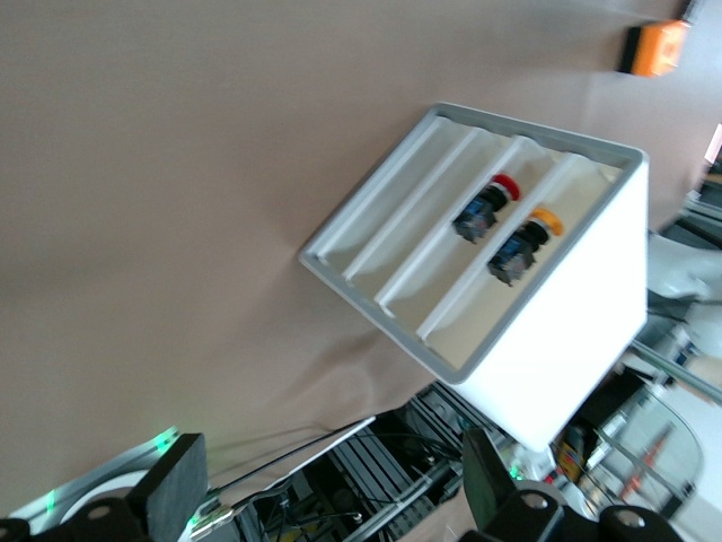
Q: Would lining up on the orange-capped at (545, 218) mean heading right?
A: Yes.
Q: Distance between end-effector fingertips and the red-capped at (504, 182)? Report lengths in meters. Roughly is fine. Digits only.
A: 0.39
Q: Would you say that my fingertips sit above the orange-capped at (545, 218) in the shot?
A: No.
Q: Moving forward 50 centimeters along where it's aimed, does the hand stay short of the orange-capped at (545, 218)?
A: No.
